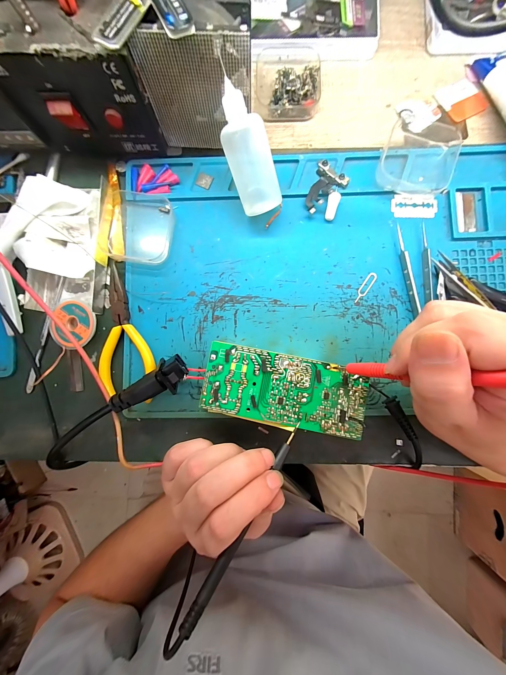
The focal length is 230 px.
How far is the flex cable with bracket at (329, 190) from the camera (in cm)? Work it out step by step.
Edge pixels: (329, 163), (309, 213)
True size across the view ≈ 5.1 cm
Size in pixels = √((329 - 309)² + (213 - 163)²) = 54 px
Depth = focal length × true size / size in pixels = 230 × 5.1 / 54 = 21.7 cm
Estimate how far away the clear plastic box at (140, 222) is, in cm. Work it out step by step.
Edge pixels: (98, 226), (174, 226)
True size across the view ≈ 7.2 cm
Size in pixels = 174 - 98 = 76 px
Depth = focal length × true size / size in pixels = 230 × 7.2 / 76 = 21.8 cm
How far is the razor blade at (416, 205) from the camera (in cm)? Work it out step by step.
Edge pixels: (390, 206), (437, 207)
True size across the view ≈ 4.5 cm
Size in pixels = √((437 - 390)² + (207 - 206)²) = 47 px
Depth = focal length × true size / size in pixels = 230 × 4.5 / 47 = 22.0 cm
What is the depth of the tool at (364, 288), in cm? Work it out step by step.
Edge pixels: (375, 272), (354, 303)
True size across the view ≈ 3.4 cm
Size in pixels = √((375 - 354)² + (303 - 272)²) = 37 px
Depth = focal length × true size / size in pixels = 230 × 3.4 / 37 = 21.1 cm
